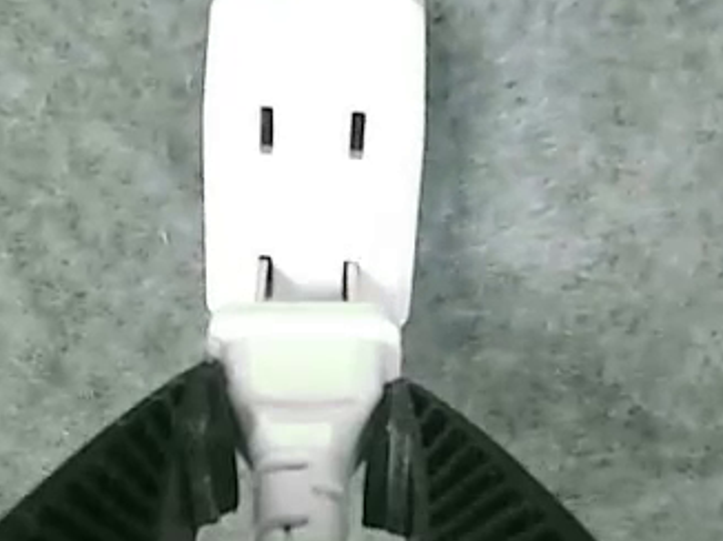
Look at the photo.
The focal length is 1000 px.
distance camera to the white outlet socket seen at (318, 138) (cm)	12.7
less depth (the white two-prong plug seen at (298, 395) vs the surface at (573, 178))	white two-prong plug seen at (298, 395)
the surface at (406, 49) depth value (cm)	12.4
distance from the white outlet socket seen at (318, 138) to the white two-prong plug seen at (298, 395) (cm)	3.2
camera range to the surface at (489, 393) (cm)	17.0
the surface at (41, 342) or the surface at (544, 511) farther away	surface at (41, 342)
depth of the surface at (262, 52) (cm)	12.4
